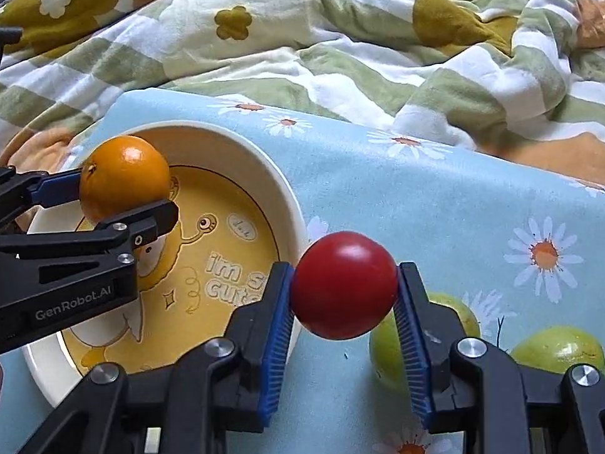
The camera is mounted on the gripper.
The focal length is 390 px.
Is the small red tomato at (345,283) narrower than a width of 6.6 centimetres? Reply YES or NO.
YES
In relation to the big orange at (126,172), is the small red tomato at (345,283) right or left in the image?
right
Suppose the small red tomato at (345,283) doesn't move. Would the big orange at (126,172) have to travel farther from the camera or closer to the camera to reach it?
closer
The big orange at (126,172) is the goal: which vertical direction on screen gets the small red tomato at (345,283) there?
up
